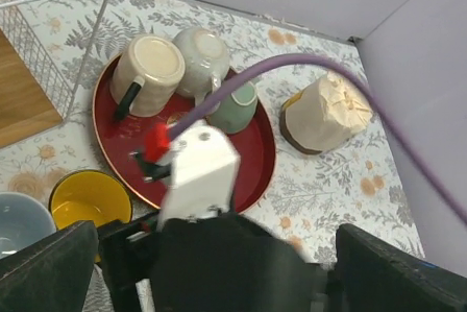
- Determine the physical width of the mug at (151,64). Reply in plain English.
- It's about 8.2 cm across.
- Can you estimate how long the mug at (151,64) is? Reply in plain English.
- Looks like 12.6 cm.
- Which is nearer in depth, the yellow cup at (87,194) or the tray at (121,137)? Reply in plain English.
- That would be the yellow cup.
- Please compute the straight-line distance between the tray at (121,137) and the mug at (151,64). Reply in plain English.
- They're about 11.0 cm apart.
